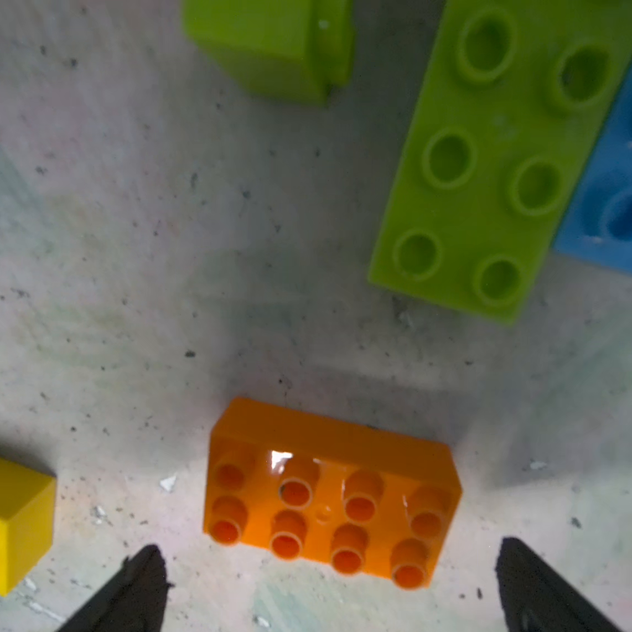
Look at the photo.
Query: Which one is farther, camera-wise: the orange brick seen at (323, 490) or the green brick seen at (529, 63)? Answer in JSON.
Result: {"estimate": "orange brick"}
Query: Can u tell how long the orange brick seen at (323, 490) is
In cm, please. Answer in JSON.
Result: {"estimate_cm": 6.1}
